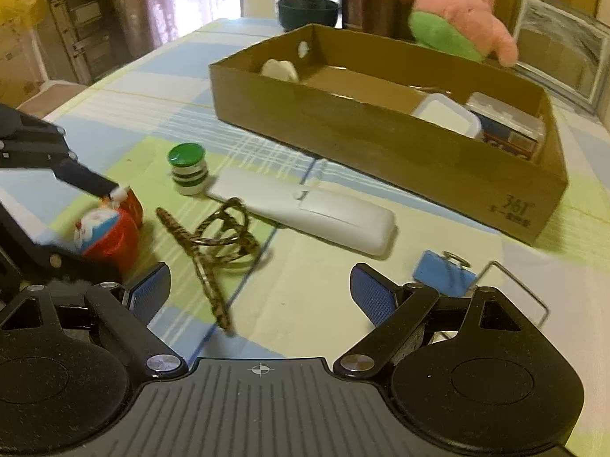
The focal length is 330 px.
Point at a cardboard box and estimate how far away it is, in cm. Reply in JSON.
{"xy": [350, 107], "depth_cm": 24.0}
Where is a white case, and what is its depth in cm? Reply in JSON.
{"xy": [352, 222], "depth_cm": 21.0}
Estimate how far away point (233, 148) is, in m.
0.314
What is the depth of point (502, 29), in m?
0.385
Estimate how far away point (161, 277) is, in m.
0.119
